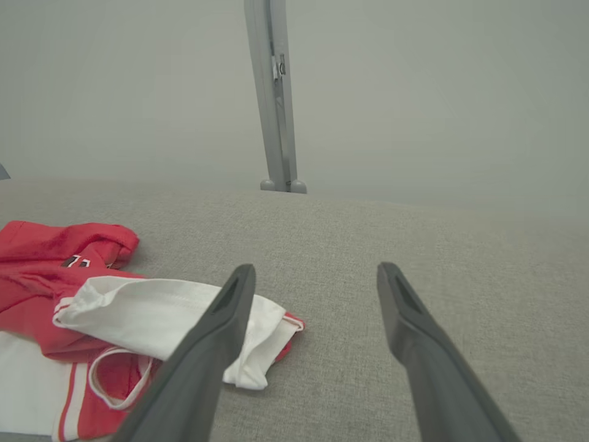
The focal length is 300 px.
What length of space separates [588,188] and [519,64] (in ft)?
0.910

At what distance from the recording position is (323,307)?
250 mm

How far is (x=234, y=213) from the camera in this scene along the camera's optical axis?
0.394 m

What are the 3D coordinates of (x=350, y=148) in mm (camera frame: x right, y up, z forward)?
(119, 154, 651)

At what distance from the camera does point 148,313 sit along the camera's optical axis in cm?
18.3

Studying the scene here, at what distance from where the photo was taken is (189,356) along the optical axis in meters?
0.068

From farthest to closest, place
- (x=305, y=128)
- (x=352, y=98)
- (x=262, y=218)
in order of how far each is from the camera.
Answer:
1. (x=305, y=128)
2. (x=352, y=98)
3. (x=262, y=218)

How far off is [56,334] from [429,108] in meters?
0.615

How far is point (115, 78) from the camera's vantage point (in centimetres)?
71.5

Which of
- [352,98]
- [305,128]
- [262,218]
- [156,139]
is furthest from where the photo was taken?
[156,139]

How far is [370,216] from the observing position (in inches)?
14.88

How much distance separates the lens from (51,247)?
0.302 m

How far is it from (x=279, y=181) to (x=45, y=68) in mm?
610

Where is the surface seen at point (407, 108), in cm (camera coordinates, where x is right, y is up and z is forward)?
(21.3, 21.1, 57.4)

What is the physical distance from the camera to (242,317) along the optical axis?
0.086 meters

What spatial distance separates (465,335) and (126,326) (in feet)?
0.780

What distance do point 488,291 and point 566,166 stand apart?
45.9 centimetres

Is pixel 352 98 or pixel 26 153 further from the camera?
pixel 26 153

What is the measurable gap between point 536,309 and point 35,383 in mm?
391

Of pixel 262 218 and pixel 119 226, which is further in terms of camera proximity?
pixel 262 218

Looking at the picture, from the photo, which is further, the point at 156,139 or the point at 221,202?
the point at 156,139

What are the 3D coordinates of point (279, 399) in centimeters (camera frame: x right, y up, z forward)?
(-1.0, -11.7, 19.0)

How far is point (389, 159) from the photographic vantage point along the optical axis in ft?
2.079
